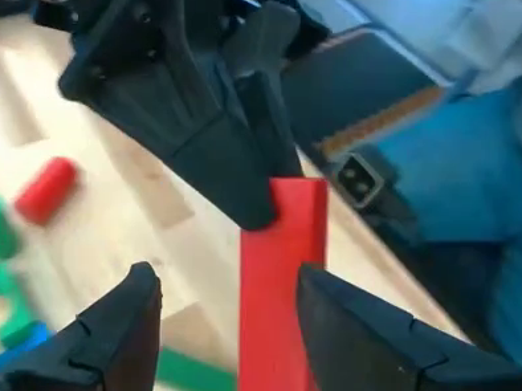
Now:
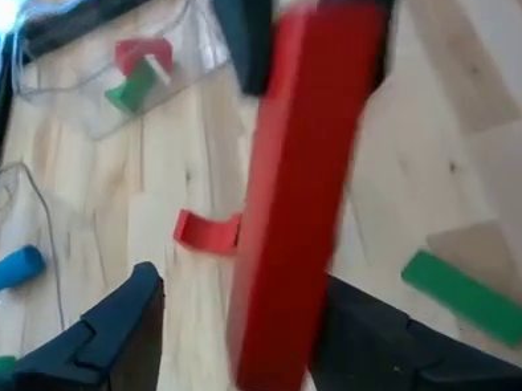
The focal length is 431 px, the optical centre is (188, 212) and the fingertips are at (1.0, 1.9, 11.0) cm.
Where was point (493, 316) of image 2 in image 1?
[213, 385]
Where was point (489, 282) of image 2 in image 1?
[204, 358]
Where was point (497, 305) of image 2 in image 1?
[215, 376]
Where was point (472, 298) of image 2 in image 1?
[194, 374]
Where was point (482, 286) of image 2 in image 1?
[200, 362]
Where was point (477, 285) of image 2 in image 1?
[196, 362]
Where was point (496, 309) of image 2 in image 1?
[214, 379]
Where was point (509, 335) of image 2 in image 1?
out of view
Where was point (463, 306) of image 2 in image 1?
[189, 383]
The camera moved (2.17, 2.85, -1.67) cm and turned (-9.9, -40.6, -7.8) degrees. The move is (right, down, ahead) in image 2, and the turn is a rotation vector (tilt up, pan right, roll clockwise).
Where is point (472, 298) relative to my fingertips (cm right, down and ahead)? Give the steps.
Same point in image 1: (194, 374)
Lens distortion: small
Corrected for the turn = (194, 374) rotated by (9.9, 40.6, 7.8) degrees = (528, 349)
Parallax in x = 528 - 472 = 56 px
Pixels from centre = 528 - 188 = 340 px
Depth = (focal length · move right - pixels from centre · move ahead) / parallax = (431 · 2.17 - 340 · (-1.67)) / 56 = (935.27 - (-567.8)) / 56 = 1503.07 / 56 = 26.8 cm
Right of the camera ≈ 17.9 cm
Down from the camera ≈ 5.4 cm
From the fingertips = (right, down, depth) - fingertips = (17.9, 5.4, 26.8) - (1.0, 1.9, 11.0) = (16.9, 3.5, 15.8) cm
Between the fingers? no
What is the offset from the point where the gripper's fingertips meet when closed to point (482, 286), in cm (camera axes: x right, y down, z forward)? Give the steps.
Same point in image 1: (200, 362)
Lens distortion: too large to triangulate
Depth ≈ 27.0 cm
Right of the camera ≈ 18.7 cm
Down from the camera ≈ 4.7 cm
From the fingertips = (right, down, depth) - fingertips = (18.7, 4.7, 27.0) - (1.0, 1.9, 11.0) = (17.7, 2.8, 16.0) cm
Between the fingers? no
